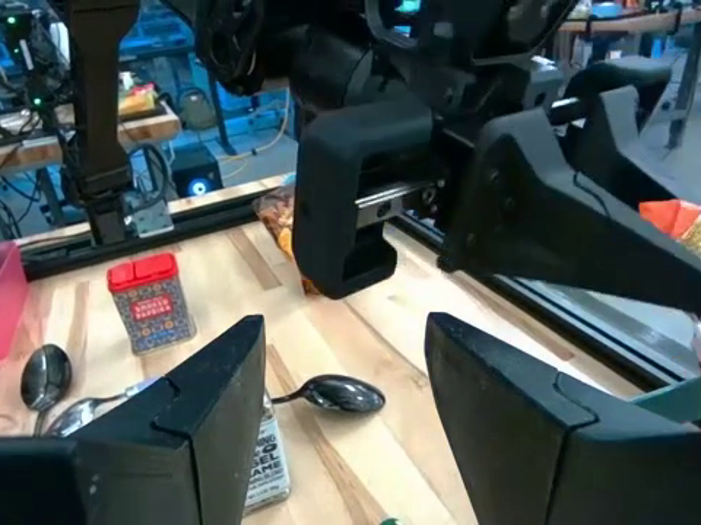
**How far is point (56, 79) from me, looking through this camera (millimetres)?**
about 1465 millimetres

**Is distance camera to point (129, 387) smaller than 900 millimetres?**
yes

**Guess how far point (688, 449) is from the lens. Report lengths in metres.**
about 0.049 metres

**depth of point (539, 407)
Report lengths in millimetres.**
about 70 millimetres

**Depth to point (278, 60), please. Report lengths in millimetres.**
about 253 millimetres

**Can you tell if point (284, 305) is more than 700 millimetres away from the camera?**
no

